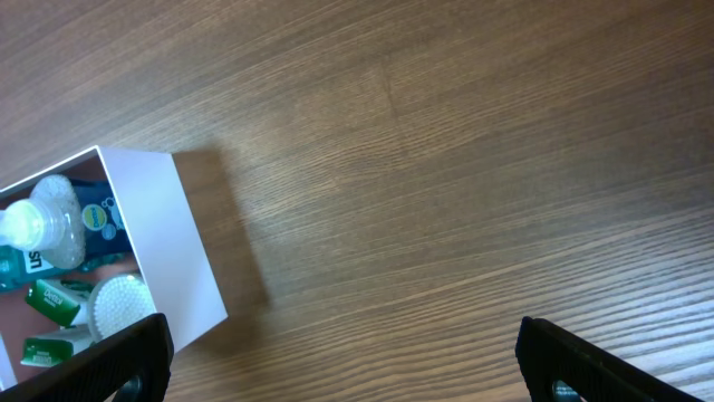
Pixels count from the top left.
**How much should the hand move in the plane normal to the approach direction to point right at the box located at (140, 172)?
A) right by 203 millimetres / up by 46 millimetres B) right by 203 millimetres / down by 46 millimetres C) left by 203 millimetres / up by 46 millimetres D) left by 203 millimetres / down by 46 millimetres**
D

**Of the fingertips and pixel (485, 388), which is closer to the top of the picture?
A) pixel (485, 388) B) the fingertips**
B

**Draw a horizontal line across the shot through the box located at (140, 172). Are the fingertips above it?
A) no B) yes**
A

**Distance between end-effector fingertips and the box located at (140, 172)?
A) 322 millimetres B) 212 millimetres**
A

